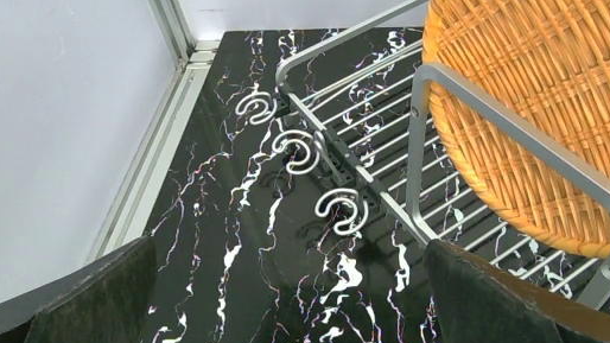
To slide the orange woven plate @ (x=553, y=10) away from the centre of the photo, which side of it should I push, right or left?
left

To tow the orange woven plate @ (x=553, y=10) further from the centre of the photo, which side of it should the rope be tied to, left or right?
right

